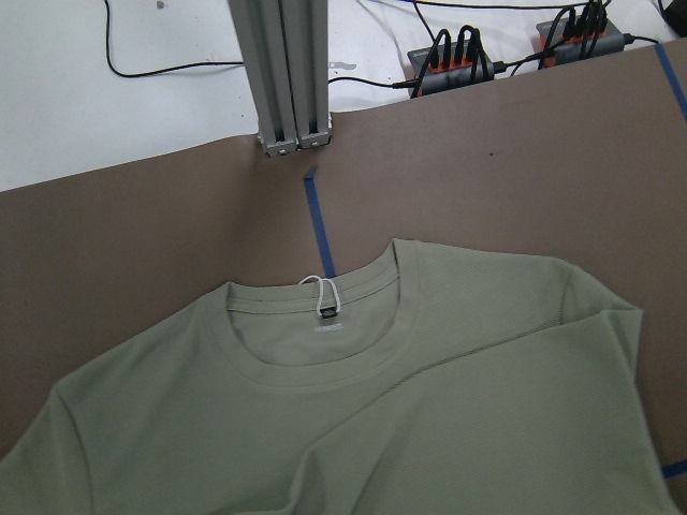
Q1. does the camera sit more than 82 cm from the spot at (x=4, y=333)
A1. no

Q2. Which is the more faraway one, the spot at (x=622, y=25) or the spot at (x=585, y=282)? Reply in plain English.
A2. Probably the spot at (x=622, y=25).

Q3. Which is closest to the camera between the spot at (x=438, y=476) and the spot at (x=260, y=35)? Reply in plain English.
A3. The spot at (x=260, y=35) is closer to the camera.

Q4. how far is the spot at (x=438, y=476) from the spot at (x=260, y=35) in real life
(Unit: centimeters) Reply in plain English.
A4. I'd say 37.4 cm.

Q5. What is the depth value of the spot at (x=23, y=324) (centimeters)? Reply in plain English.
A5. Roughly 44.8 cm from the viewpoint.

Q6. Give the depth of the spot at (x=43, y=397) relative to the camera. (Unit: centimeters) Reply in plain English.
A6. 43.4 cm or so.

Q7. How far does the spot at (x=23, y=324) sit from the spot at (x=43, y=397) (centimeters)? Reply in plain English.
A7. Somewhere around 6.9 cm.

